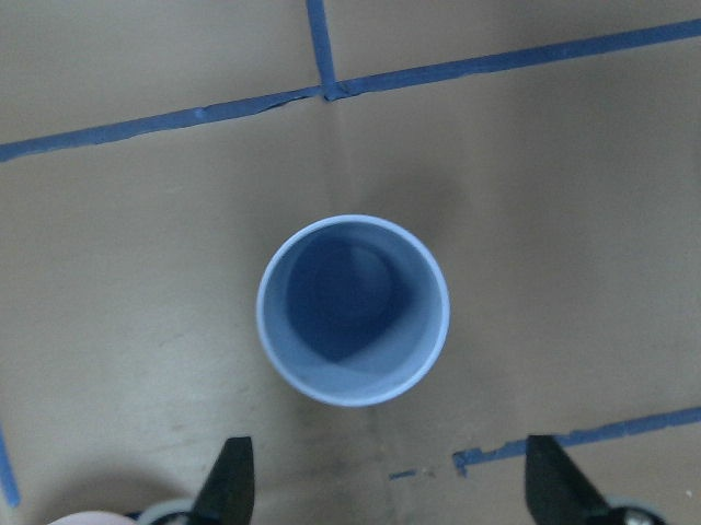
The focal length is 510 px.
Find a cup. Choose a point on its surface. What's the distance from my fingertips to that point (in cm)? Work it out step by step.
Where the fingertips would meet: at (392, 446), depth ~ 16.0 cm
Cup: at (354, 305), depth ~ 30.8 cm
Forward = object depth - fingertip depth = 30.8 - 16.0 = 14.8 cm
Right of the fingertips ~ -1.2 cm
Down from the fingertips ~ -3.2 cm
Distance = sqrt(forward**2 + right**2 + down**2) = sqrt(14.8**2 + (-1.2)**2 + (-3.2)**2) = 15.2 cm
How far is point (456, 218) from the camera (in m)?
0.312
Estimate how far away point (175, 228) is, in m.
0.309
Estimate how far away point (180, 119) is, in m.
0.303
